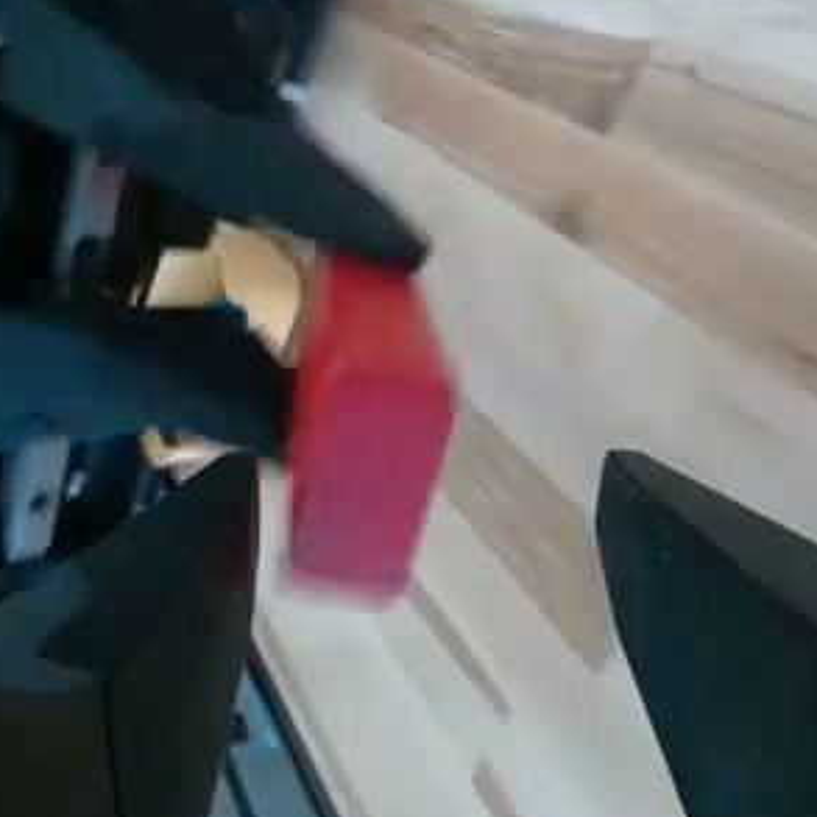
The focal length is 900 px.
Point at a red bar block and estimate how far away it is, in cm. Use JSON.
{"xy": [372, 430], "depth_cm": 10.1}
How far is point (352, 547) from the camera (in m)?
0.11
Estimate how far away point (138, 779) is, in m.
0.07
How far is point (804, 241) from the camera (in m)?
0.29
